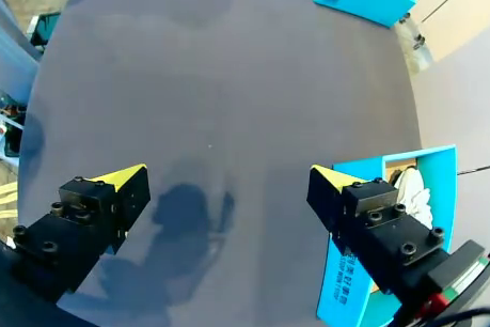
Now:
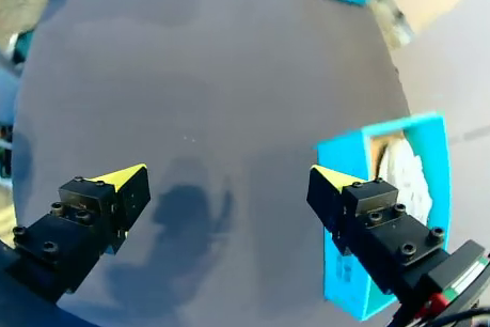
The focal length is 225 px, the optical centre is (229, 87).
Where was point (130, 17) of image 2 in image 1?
[158, 14]
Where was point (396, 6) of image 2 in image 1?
[417, 30]
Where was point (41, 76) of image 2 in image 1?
[60, 62]
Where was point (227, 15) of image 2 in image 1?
[256, 24]
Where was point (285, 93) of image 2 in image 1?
[305, 109]
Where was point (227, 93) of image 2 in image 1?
[249, 102]
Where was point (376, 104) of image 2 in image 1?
[391, 128]
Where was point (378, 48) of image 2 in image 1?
[399, 73]
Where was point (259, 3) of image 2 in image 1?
[289, 15]
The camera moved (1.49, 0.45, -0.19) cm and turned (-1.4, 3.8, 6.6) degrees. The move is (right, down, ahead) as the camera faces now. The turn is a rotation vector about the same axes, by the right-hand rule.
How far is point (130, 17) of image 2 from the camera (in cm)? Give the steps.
Match in image 1: (158, 14)
Lens distortion: too large to triangulate
Depth ≈ 44.4 cm
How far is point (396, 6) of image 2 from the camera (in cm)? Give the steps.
Match in image 1: (417, 30)
Lens distortion: too large to triangulate
Depth ≈ 181.3 cm
